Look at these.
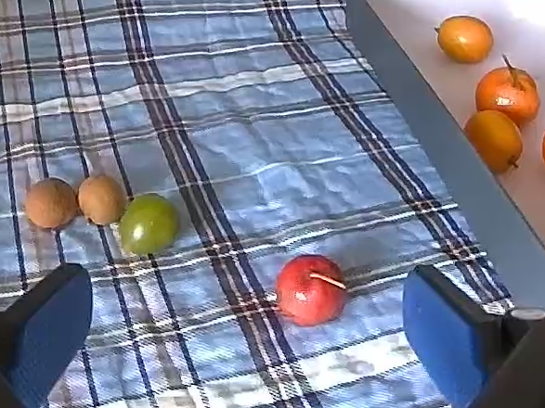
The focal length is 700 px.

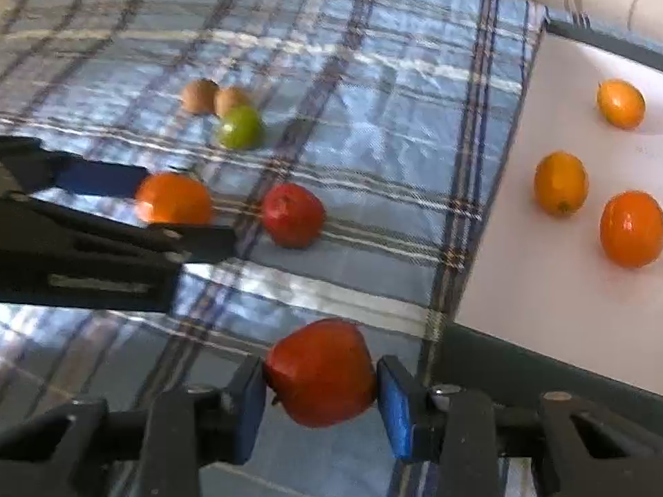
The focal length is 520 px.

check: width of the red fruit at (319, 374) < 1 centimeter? no
